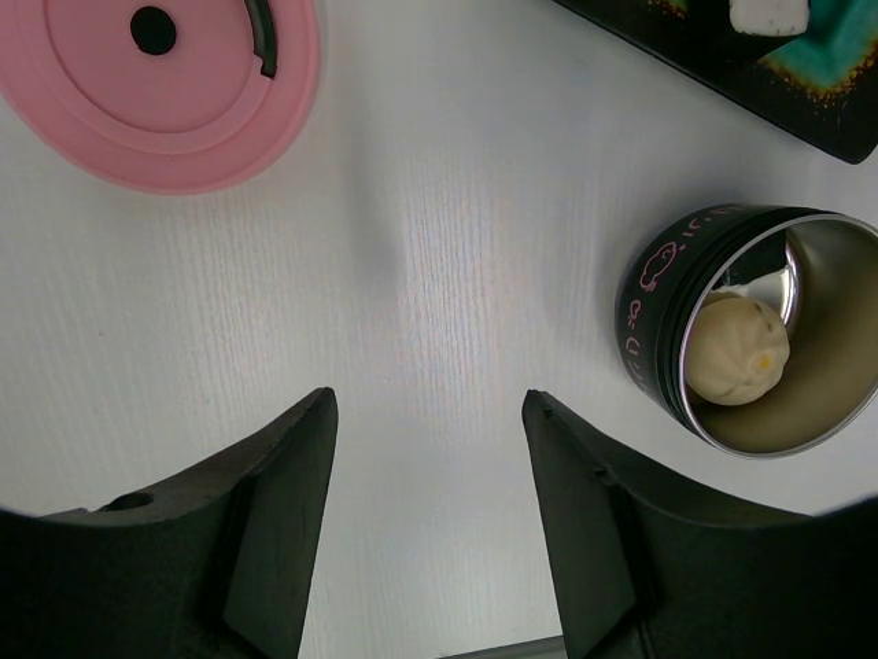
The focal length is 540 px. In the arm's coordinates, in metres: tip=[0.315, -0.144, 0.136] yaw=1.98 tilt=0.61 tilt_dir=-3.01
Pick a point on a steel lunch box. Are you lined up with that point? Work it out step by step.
Steel lunch box: at (656, 323)
Where the gripper would land, going straight down: (390, 303)
Error right in the image ≈ 0.121 m
Error up in the image ≈ -0.003 m
Image right, in the arm's axes = (cos(yaw), sin(yaw)) = (cos(1.98), sin(1.98)) = (-0.398, 0.917)
Image up, in the arm's axes = (-sin(yaw), cos(yaw)) = (-0.917, -0.398)
Move = error right × image right + error up × image up = 0.121 × (-0.398, 0.917) + (-0.003) × (-0.917, -0.398) = (-0.045, 0.112) m
New position = tip + move = (0.315, -0.144) + (-0.045, 0.112) = (0.270, -0.032) m
Length of the move = √((-0.045)² + 0.112²) = 0.121 m
Lined up (within 0.02 m)? 0.121 ≥ 0.02, so no
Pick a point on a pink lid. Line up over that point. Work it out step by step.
Pink lid: at (158, 76)
Where the gripper would land, going straight down: (390, 303)
Error right in the image ≈ -0.092 m
Error up in the image ≈ 0.098 m
Image right, in the arm's axes = (cos(yaw), sin(yaw)) = (cos(1.98), sin(1.98)) = (-0.398, 0.917)
Image up, in the arm's axes = (-sin(yaw), cos(yaw)) = (-0.917, -0.398)
Move = error right × image right + error up × image up = -0.092 × (-0.398, 0.917) + 0.098 × (-0.917, -0.398) = (-0.053, -0.123) m
New position = tip + move = (0.315, -0.144) + (-0.053, -0.123) = (0.262, -0.267) m
Length of the move = √((-0.053)² + (-0.123)²) = 0.134 m
Lined up before moving (within 0.02 m)? 0.134 ≥ 0.02, so no
